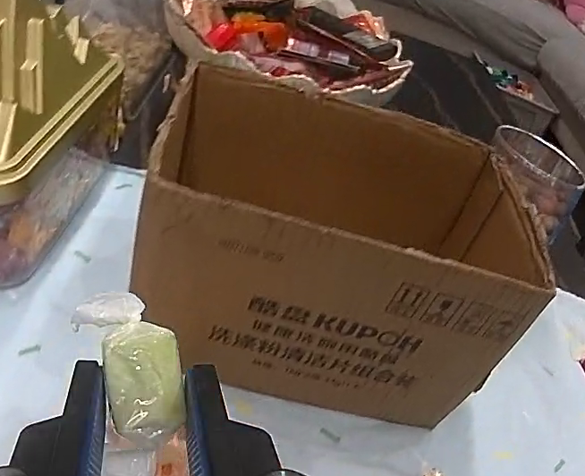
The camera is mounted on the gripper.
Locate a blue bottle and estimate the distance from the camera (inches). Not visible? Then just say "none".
none

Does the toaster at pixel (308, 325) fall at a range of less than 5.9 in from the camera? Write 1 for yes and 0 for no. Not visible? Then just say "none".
none

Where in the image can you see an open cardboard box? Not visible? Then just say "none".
(330, 295)

